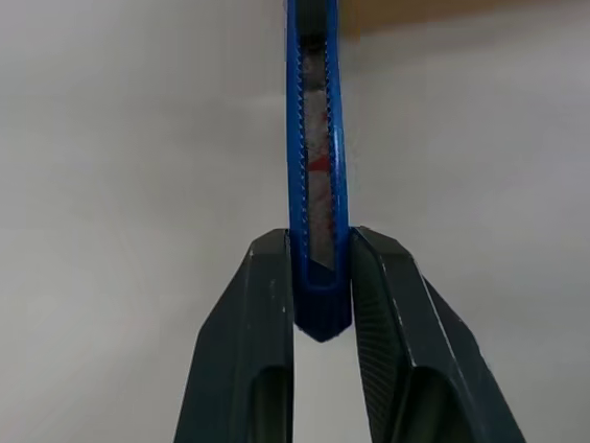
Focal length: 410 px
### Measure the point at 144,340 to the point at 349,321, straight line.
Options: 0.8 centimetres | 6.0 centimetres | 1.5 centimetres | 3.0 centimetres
6.0 centimetres

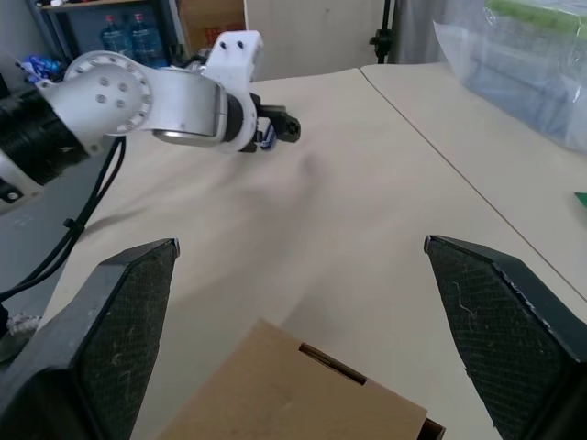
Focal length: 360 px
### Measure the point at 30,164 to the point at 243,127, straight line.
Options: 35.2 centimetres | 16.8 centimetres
16.8 centimetres

